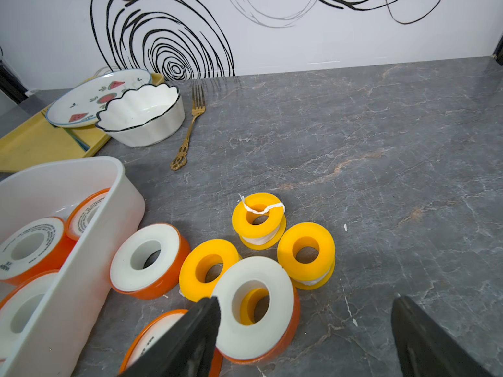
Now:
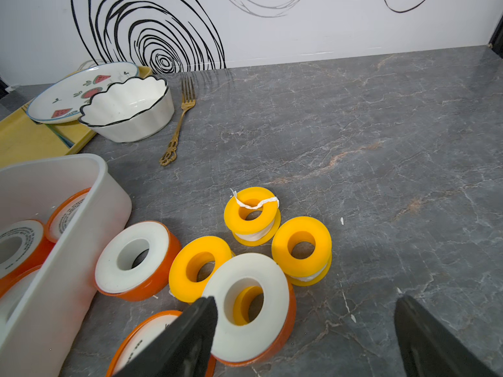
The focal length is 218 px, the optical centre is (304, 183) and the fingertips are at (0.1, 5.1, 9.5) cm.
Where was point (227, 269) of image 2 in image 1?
[234, 271]
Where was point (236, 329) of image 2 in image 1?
[243, 328]
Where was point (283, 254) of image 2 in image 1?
[288, 258]
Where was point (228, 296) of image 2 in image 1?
[235, 297]
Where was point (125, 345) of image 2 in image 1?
[138, 341]
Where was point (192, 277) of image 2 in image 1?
[201, 278]
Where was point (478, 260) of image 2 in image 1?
[477, 269]
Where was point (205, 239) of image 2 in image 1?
[213, 241]
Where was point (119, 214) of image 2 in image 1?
[134, 214]
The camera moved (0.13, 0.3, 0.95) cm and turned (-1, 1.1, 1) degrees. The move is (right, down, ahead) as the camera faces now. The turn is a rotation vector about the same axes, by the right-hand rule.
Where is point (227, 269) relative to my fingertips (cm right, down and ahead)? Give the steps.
Same point in image 1: (234, 271)
Lens distortion: small
With the camera's turn undone = (234, 271) rotated by (1, -1.1, -1) degrees = (231, 268)
Parallax in x = 231 - 227 = 4 px, too small to triangulate
Depth: about 17.7 cm
Right of the camera: about -6.3 cm
Down from the camera: about 6.5 cm
From the fingertips = (right, down, depth) - fingertips = (-6.3, 6.5, 17.7) - (0.1, 5.1, 9.5) = (-6.4, 1.4, 8.2) cm
Would closing now pinch that exact spot? no
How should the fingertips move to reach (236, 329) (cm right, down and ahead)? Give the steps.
Same point in image 1: (243, 328)
Lens distortion: small
With the camera's turn undone = (243, 328) rotated by (1, -1.1, -1) degrees = (242, 324)
Parallax in x = 242 - 236 = 6 px, too small to triangulate
Depth: about 15.1 cm
Right of the camera: about -4.7 cm
Down from the camera: about 9.5 cm
From the fingertips = (right, down, depth) - fingertips = (-4.7, 9.5, 15.1) - (0.1, 5.1, 9.5) = (-4.8, 4.4, 5.6) cm
Would closing now pinch that exact spot? no
